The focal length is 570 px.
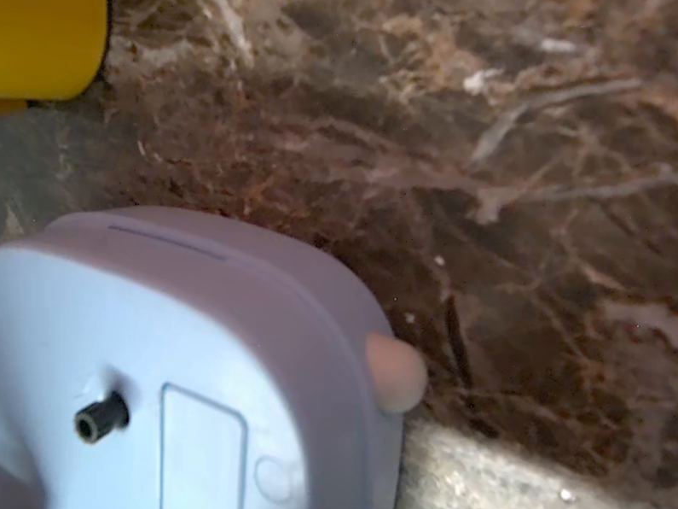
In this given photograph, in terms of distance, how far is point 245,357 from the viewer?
8.5cm

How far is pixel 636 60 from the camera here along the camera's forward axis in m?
0.089

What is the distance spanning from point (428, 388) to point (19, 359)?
8.1 centimetres

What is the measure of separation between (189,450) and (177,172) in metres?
0.063

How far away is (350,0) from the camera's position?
0.347ft

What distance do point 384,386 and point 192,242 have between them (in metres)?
0.041

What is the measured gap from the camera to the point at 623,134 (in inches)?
3.62

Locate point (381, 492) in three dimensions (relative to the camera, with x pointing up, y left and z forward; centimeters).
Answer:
(-4.0, -0.7, 10.4)

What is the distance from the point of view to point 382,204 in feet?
0.365

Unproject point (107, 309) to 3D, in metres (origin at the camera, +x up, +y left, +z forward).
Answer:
(-0.009, 0.040, 0.094)

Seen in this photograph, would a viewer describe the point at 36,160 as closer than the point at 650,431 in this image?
No

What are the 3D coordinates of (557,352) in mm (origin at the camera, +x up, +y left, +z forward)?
(-16, -37, 103)

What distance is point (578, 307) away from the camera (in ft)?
0.329

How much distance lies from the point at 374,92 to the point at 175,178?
0.052 metres

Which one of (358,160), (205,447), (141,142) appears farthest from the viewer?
(141,142)

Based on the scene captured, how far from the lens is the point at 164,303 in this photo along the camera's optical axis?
3.50 inches

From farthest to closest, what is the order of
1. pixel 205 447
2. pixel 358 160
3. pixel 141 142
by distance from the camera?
1. pixel 141 142
2. pixel 358 160
3. pixel 205 447

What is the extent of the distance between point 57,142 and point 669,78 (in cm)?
13.6

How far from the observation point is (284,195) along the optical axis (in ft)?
0.394

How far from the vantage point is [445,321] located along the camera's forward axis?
11.1cm

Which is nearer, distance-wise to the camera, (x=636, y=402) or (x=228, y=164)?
(x=636, y=402)

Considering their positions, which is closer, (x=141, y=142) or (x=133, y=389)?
(x=133, y=389)

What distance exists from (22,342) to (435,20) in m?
0.094
